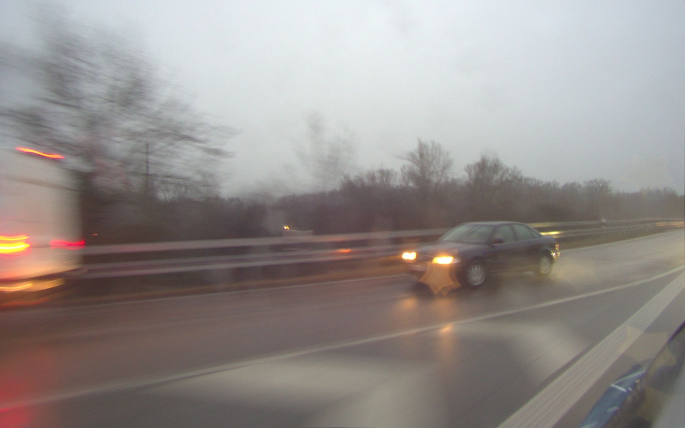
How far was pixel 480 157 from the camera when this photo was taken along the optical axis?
85.9 ft

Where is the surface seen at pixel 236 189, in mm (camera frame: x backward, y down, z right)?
(-13976, -763, -4028)

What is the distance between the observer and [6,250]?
4.90 meters

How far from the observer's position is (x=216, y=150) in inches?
603

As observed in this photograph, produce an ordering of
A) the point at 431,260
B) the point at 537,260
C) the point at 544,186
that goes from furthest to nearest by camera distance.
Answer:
the point at 544,186 > the point at 537,260 > the point at 431,260

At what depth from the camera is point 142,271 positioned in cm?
851

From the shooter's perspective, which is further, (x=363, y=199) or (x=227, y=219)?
(x=363, y=199)

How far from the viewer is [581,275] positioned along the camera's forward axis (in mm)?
8639

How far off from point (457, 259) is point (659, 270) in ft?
20.8

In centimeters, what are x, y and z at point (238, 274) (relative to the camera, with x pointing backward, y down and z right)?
(-1292, 227, -364)

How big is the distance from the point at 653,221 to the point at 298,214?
3391 centimetres

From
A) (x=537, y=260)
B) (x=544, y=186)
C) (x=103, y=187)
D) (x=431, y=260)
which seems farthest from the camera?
(x=544, y=186)

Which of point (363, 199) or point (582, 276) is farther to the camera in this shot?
point (363, 199)

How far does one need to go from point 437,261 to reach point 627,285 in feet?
12.7

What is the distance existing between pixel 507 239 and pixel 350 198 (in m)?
8.13

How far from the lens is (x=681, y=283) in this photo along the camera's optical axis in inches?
299

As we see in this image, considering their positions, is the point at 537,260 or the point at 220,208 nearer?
the point at 537,260

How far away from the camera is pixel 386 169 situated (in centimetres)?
7649

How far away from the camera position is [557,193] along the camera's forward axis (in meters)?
55.5

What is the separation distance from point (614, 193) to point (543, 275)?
6344 centimetres

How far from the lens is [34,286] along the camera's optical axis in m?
4.95

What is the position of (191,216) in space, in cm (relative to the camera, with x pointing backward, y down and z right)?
(-1251, 23, -519)

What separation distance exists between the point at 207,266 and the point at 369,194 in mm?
8266
